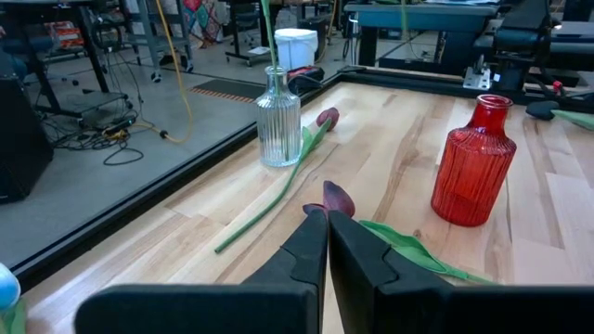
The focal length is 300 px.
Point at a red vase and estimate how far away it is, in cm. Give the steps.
Pixel: (473, 172)
Opposite edges: (450, 221), (500, 96)
Size in the image = √((500 − 450)² + (221 − 96)²) = 135 px
True size ≈ 13.1 cm
Depth = focal length × true size / size in the image = 300 × 13.1 / 135 = 29.1 cm
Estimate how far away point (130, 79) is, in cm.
386.0
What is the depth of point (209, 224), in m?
0.321
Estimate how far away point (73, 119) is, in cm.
284.5
